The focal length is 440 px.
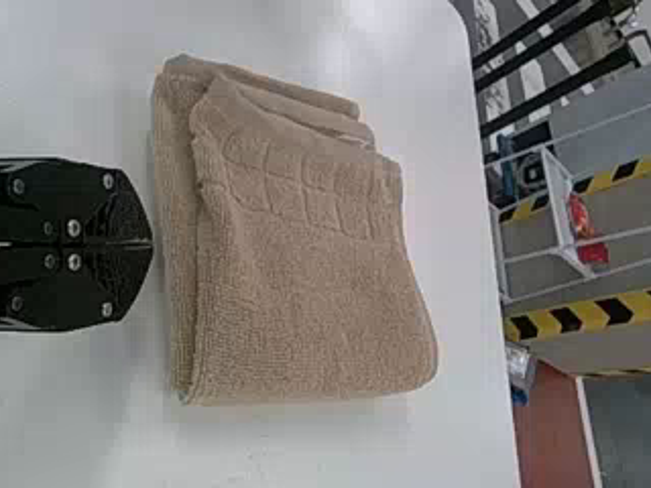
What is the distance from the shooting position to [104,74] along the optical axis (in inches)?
10.24

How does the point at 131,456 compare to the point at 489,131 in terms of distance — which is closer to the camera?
the point at 131,456

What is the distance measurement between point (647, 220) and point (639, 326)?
0.447 metres

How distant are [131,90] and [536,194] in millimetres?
2429

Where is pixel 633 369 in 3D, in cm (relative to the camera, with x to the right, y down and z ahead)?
(158.5, 64.6, 236.0)

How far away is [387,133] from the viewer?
0.465m

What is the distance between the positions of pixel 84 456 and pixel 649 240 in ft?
7.325

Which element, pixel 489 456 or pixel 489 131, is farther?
pixel 489 131

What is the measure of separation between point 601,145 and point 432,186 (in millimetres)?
2123

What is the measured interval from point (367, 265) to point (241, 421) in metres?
0.136

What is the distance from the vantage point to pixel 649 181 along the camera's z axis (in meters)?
1.984

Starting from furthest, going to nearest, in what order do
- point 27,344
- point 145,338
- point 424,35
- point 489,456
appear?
point 424,35
point 489,456
point 145,338
point 27,344

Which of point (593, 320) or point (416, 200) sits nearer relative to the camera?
point (416, 200)

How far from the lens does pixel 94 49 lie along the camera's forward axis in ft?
0.855

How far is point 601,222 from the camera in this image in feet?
6.787

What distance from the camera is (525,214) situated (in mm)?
2363

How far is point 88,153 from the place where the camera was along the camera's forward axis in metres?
0.236

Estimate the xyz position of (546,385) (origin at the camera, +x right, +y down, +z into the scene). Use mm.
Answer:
(1178, 758, 2428)

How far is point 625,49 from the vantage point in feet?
5.865

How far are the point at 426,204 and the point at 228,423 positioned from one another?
311 mm

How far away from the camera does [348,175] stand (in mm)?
335

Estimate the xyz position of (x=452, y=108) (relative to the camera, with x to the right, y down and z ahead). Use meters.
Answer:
(0.168, -0.180, 0.597)

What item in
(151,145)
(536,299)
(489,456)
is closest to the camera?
(151,145)
